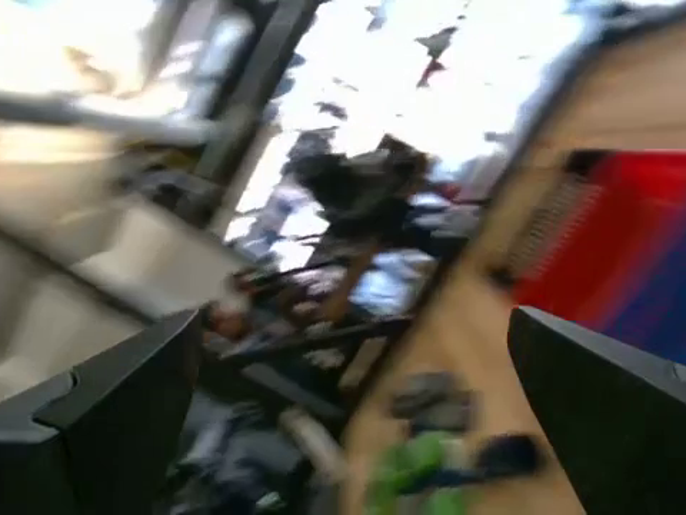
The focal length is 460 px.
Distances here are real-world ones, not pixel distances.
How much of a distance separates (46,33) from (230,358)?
9.960 ft

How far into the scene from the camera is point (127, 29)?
10.262ft

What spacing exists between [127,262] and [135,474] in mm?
4068

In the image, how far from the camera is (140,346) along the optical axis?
83 mm

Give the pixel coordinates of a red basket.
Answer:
(632, 236)

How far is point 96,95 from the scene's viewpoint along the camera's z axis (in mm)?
3128

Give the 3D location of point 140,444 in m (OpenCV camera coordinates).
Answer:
(-0.034, 0.031, 0.076)

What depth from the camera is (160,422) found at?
0.273 ft

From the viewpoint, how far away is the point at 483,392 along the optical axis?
472 mm

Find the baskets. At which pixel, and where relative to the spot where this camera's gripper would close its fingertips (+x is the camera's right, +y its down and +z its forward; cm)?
(668, 272), offset (18.9, -1.0, 17.7)

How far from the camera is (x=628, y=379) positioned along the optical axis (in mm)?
74

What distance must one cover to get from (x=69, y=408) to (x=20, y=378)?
458.4 cm

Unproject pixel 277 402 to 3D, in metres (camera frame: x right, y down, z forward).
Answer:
(-0.111, 0.246, 0.789)

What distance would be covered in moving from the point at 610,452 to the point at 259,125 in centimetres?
369.5

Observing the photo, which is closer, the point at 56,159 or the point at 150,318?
the point at 150,318

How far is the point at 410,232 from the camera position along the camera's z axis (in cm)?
75.2

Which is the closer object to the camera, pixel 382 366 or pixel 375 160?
pixel 375 160

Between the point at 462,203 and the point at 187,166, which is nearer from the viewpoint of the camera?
the point at 462,203

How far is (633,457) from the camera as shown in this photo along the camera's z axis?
0.244ft
